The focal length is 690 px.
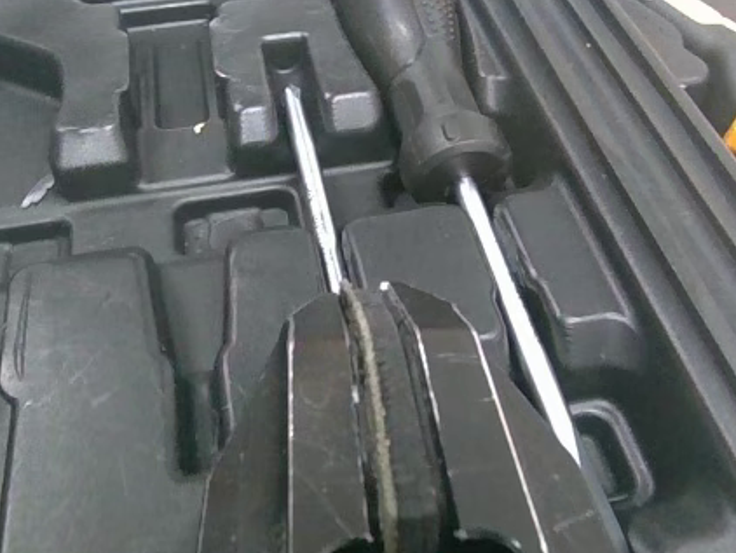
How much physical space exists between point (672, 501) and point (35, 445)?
3.57 inches

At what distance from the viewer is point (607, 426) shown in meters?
0.110

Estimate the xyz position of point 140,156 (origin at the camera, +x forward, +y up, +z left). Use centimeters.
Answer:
(13.9, 2.5, 4.8)

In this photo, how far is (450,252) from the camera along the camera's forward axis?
0.118 m

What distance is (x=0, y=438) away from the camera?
0.346ft

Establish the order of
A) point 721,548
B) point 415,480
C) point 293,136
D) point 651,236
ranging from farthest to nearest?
point 293,136, point 651,236, point 721,548, point 415,480

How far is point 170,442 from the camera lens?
9.8cm

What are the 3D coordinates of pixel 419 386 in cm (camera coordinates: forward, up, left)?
(7.1, -1.1, -0.5)

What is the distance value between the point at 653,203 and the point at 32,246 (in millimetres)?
116

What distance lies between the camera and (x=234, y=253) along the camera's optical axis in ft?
0.383

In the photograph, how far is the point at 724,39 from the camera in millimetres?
141

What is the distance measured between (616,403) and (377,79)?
80 millimetres

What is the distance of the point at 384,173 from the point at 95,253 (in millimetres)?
60

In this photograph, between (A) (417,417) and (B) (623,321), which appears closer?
(A) (417,417)

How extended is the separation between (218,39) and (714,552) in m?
0.131

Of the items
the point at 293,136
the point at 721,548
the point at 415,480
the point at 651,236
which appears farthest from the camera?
the point at 293,136

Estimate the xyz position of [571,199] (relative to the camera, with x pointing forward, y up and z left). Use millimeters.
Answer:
(123, 14, -36)

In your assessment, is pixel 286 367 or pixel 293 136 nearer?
pixel 286 367

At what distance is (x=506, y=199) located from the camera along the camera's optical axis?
0.124 meters

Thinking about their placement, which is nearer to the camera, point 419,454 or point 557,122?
point 419,454

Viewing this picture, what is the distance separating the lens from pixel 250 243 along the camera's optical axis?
11.8 centimetres

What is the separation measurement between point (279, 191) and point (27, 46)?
70 millimetres

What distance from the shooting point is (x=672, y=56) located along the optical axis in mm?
140
